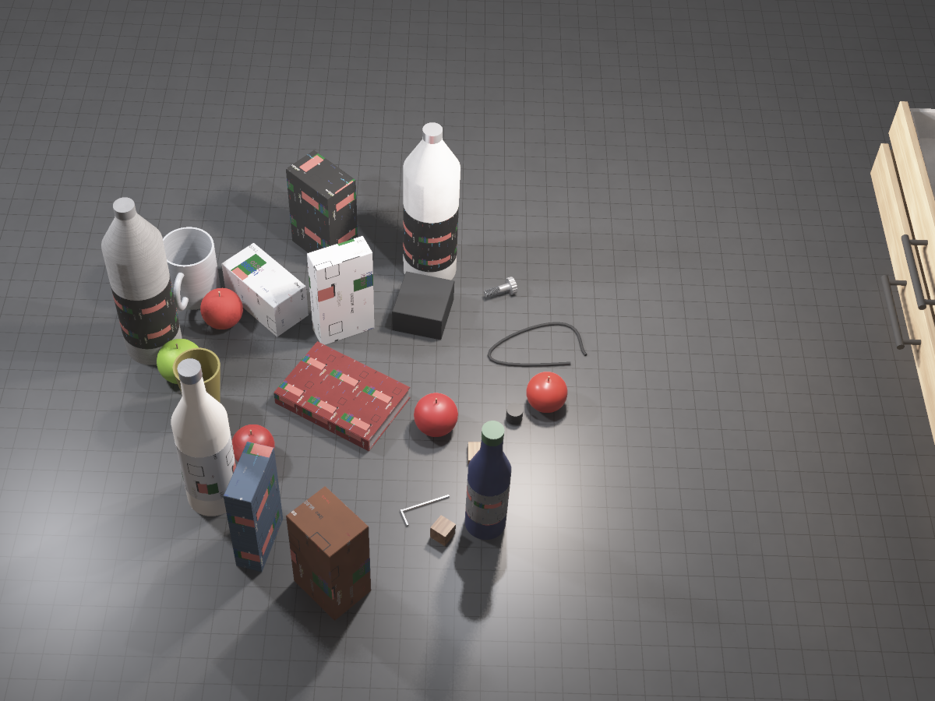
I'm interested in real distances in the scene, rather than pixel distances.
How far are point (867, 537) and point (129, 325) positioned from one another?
1141 mm

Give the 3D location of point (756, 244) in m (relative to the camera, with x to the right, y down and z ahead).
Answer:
(0.494, -0.181, 2.409)

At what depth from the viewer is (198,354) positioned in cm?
210.4

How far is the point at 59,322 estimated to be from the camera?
2249 millimetres

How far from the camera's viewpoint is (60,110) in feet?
8.39

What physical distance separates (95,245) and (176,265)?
9.29 inches

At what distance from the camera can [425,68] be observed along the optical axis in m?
2.67

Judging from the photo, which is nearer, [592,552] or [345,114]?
[592,552]

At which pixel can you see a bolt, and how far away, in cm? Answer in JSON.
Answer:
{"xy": [504, 287], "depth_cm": 230.3}

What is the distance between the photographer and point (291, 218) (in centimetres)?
233.0

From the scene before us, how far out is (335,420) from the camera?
2114 mm

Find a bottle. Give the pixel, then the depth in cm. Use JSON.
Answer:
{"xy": [202, 442], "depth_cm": 189.2}

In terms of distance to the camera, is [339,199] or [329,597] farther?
[339,199]

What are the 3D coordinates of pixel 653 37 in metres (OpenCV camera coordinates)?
(0.362, -0.610, 2.746)

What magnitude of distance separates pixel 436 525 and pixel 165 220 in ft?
2.53

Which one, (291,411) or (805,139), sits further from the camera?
(805,139)

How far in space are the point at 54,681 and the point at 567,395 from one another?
2.818 ft

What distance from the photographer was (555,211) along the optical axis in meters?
2.44

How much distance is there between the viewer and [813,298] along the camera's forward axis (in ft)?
7.67
